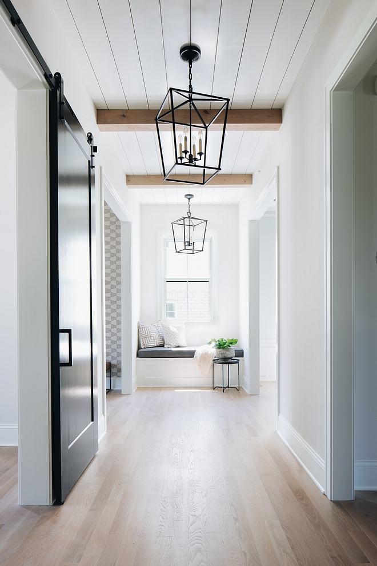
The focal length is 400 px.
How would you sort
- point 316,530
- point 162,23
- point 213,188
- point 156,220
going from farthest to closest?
point 156,220 > point 213,188 > point 162,23 > point 316,530

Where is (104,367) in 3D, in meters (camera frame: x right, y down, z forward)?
(-0.78, 0.79, 3.68)

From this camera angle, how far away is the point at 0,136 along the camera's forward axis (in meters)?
3.42

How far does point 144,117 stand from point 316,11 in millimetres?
1633

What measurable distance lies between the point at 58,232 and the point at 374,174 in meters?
1.98

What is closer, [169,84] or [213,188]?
[169,84]

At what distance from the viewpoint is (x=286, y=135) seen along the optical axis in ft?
11.2

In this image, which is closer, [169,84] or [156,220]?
[169,84]

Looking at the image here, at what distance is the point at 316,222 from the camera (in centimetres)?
263

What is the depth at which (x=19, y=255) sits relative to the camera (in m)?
2.27

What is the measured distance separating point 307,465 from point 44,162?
262cm

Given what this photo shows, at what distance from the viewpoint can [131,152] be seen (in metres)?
4.50

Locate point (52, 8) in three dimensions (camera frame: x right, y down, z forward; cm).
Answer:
(-79, -158, 229)

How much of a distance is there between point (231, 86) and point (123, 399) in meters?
3.92

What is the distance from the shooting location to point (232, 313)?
22.6 ft

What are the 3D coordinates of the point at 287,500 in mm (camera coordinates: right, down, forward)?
(587, 1295, 2363)

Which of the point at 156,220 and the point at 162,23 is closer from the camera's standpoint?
the point at 162,23

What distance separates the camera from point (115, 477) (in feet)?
8.95

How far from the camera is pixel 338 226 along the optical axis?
7.60 ft

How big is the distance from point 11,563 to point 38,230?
163cm

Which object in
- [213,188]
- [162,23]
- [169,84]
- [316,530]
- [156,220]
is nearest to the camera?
[316,530]

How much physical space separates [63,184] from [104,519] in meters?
1.93

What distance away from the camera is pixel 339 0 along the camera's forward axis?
213cm
